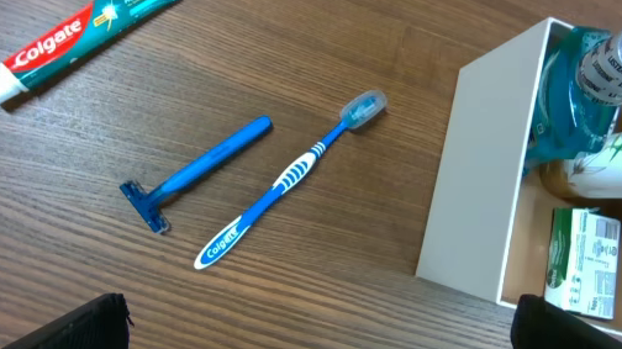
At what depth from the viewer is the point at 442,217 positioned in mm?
306

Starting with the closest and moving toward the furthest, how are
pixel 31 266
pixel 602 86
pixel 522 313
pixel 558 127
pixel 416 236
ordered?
pixel 522 313 < pixel 602 86 < pixel 558 127 < pixel 31 266 < pixel 416 236

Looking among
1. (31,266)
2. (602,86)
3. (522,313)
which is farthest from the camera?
(31,266)

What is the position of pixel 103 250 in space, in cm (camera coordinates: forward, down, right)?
(27.5, 5.2, -14.1)

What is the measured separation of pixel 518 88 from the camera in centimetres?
25.5

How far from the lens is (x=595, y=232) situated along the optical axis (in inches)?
12.96

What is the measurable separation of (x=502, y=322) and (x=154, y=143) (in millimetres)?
316

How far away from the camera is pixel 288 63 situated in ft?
1.035

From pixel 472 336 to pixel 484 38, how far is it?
261 mm

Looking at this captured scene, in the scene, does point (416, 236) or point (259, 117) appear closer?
point (259, 117)

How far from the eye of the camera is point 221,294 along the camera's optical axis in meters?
0.289

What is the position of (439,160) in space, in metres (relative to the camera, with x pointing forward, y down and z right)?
(0.336, -0.012, 0.109)

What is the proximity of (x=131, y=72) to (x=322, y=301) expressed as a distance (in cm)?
21.9

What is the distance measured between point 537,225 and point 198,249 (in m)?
0.289

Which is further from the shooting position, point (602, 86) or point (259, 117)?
point (259, 117)

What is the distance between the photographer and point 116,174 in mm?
281

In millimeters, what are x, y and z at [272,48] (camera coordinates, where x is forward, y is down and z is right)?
(314, -99, -30)

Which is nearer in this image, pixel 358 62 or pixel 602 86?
pixel 602 86

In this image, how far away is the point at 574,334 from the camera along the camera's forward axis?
71 millimetres

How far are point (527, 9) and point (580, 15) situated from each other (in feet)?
0.207

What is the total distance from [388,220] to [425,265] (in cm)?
4.5

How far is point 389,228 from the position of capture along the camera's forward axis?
1.052 feet

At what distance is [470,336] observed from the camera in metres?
0.328
